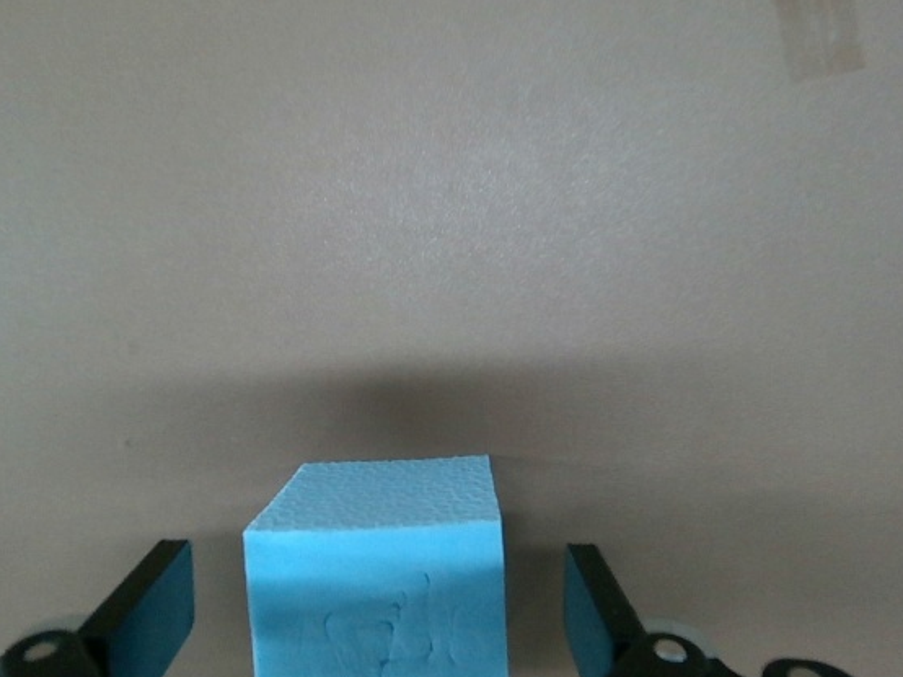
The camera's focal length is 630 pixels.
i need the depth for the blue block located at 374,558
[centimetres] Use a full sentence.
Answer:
The estimated depth of the blue block located at 374,558 from the camera is 13.5 cm.
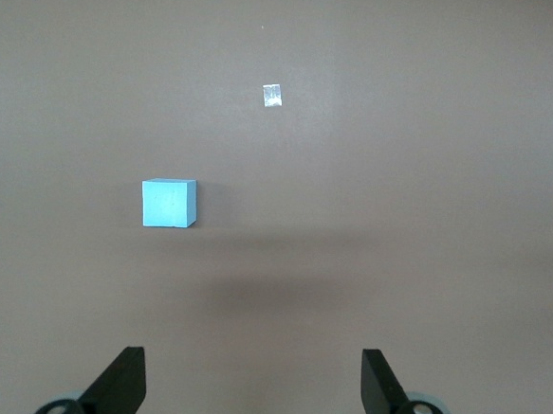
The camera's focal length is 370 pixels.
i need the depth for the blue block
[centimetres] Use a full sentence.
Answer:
The estimated depth of the blue block from the camera is 49.5 cm.
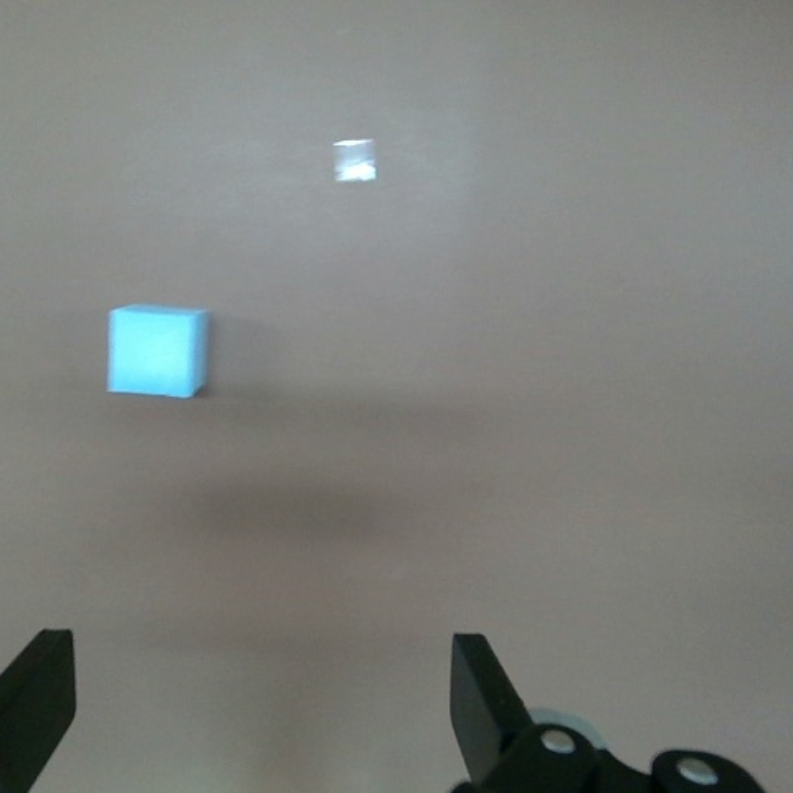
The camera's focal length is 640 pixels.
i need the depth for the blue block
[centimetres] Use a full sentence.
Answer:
The estimated depth of the blue block from the camera is 47.2 cm.
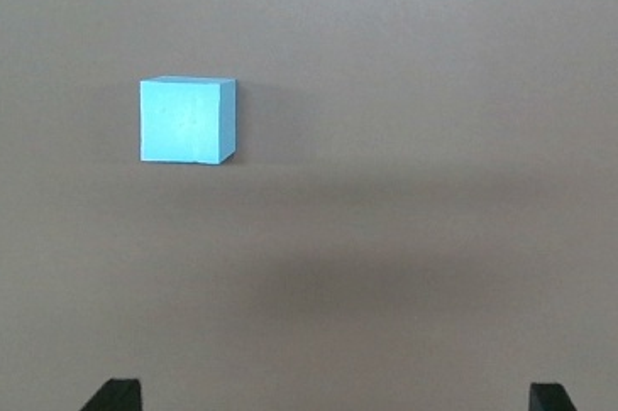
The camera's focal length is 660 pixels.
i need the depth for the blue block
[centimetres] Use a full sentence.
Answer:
The estimated depth of the blue block from the camera is 49.5 cm.
